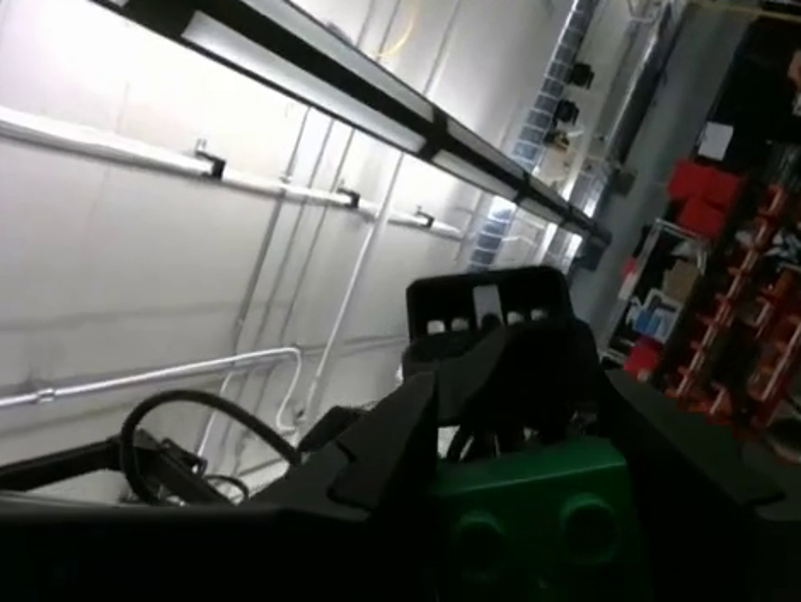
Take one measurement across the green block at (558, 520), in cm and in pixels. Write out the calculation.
Physical size ≈ 3.1 cm
Opposite edges: (430, 520), (638, 520)
Apparent size = 638 - 430 = 208 px
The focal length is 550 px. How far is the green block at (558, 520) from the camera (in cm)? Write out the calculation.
Depth = focal length × physical size / apparent size = 550 × 3.1 / 208 = 8.2 cm
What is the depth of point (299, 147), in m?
2.67
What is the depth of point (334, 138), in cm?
286.1
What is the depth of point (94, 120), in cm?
179.1
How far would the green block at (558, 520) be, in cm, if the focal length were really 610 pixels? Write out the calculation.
Depth = focal length × physical size / apparent size = 610 × 3.1 / 208 = 9.1 cm
